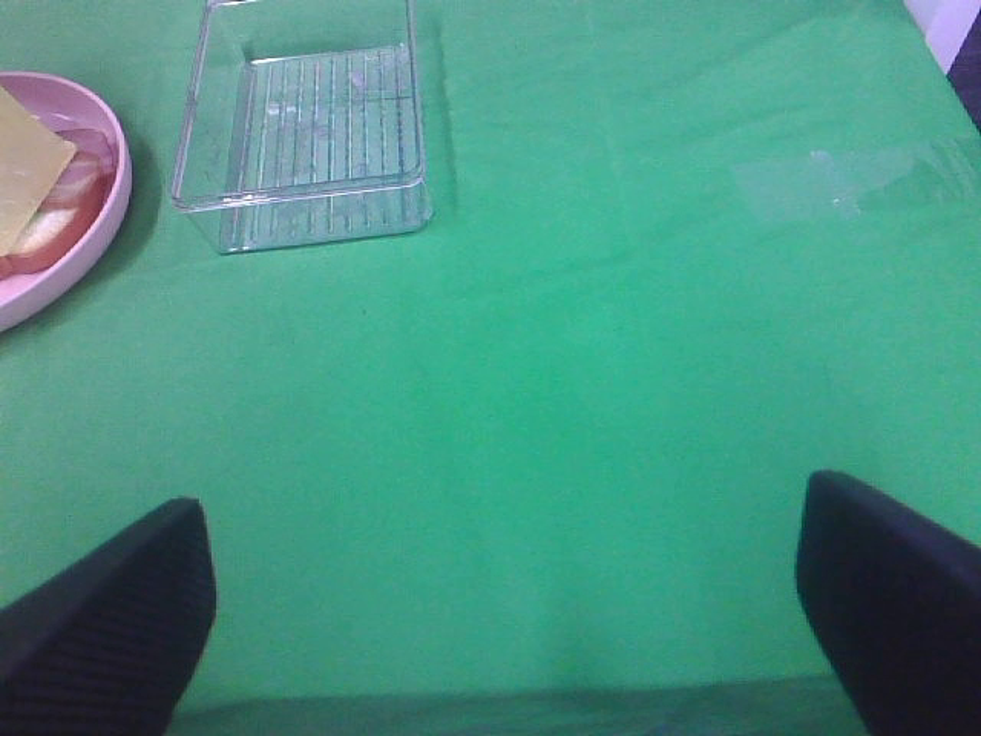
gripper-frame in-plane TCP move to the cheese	24.6 centimeters left, then 1.4 centimeters up
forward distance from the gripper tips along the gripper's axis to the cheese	34.4 centimeters
